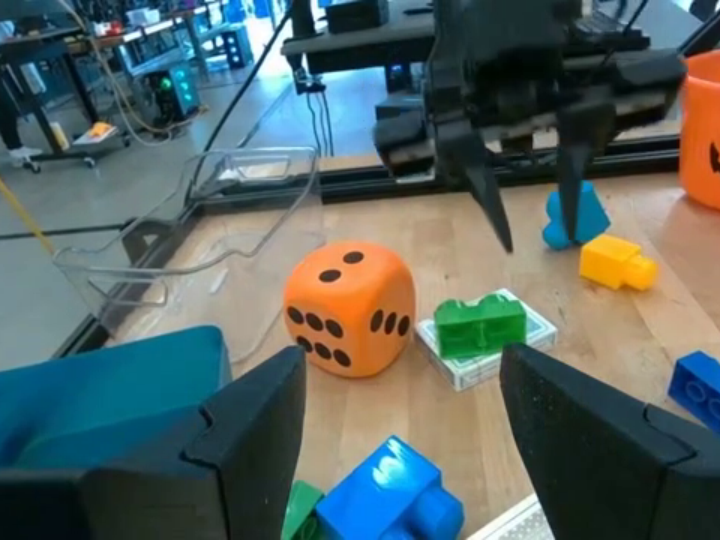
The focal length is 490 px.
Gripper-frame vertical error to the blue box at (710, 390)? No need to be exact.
110 mm down

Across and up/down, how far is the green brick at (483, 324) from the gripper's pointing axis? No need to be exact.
80 mm right / 97 mm down

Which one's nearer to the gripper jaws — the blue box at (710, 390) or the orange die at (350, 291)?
the orange die

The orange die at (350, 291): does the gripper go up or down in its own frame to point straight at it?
down

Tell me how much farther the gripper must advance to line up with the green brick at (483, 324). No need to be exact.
218 mm

